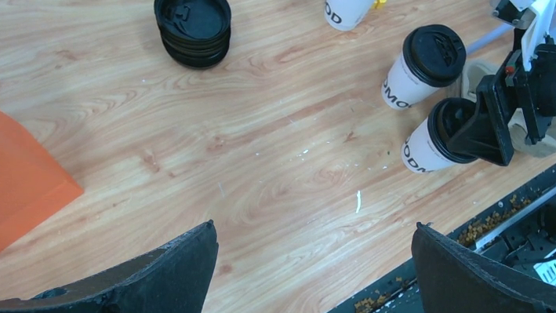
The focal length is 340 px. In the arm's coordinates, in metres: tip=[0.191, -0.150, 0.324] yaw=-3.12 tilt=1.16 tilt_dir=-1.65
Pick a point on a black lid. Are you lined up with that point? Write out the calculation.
Black lid: pixel (434, 49)
Spot straight below the gripper: (259, 262)
Gap right in the image ≈ 0.207 m
Gap up in the image ≈ 0.277 m
Image right, in the arm's axes = (cos(yaw), sin(yaw)) = (cos(-3.12), sin(-3.12)) = (-1.000, -0.022)
Image up, in the arm's axes = (-sin(yaw), cos(yaw)) = (0.022, -1.000)
Move = gap right × image right + gap up × image up = 0.207 × (-1.000, -0.022) + 0.277 × (0.022, -1.000) = (-0.201, -0.282) m
Target = tip + move = (0.191, -0.150) + (-0.201, -0.282) = (-0.010, -0.432) m
Length of the move = √((-0.201)² + (-0.282)²) = 0.346 m
Lined up (within 0.02 m)? 0.346 ≥ 0.02, so no
